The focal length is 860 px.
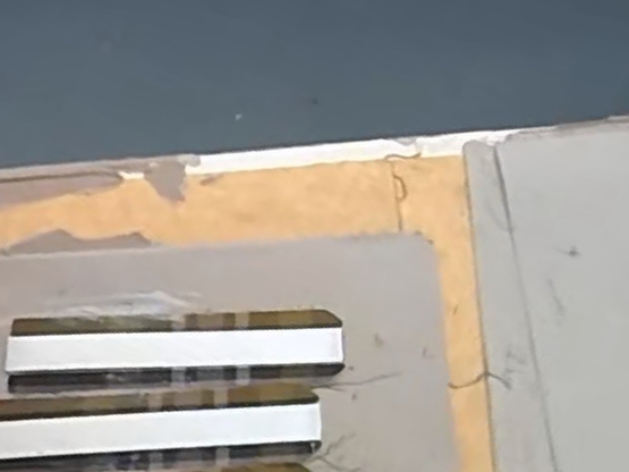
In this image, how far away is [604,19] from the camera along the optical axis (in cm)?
175.4

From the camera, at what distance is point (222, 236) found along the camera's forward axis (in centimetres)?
39.1

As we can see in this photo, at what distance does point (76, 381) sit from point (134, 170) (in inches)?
3.89

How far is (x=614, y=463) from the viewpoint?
0.357 meters

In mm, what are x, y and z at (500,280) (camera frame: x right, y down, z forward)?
(83, 20, 383)

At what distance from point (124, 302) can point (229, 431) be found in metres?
0.073

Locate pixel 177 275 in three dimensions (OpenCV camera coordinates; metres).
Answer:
(-0.061, 0.017, 0.380)

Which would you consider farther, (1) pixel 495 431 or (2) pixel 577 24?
(2) pixel 577 24

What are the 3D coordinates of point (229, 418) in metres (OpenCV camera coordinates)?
(-0.036, 0.076, 0.360)

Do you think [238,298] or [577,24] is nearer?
[238,298]

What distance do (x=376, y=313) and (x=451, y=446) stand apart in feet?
0.207

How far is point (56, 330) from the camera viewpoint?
37.1 cm

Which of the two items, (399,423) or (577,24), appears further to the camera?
(577,24)

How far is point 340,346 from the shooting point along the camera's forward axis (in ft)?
1.210

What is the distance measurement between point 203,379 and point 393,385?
8.1 cm

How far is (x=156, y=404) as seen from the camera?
1.189 feet

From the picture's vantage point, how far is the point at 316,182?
15.44 inches

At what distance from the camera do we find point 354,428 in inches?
14.12

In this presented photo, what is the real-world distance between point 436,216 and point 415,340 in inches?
2.42

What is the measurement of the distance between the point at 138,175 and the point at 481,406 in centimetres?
18.4

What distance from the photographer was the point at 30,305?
0.374 meters
